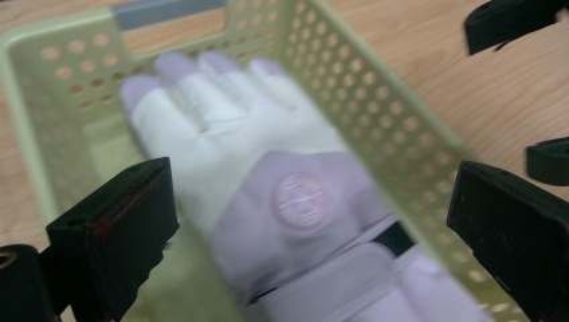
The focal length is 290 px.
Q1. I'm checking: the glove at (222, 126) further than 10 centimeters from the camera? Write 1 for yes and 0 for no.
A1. 1

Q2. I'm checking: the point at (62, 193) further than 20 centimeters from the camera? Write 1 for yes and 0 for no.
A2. 0

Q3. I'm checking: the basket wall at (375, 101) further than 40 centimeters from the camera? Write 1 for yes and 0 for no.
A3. 0

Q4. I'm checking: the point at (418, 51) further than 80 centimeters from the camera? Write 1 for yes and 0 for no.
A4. 0

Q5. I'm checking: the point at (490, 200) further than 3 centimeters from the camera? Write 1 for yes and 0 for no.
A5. 1

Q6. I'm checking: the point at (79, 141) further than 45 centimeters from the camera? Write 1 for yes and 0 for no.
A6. 0

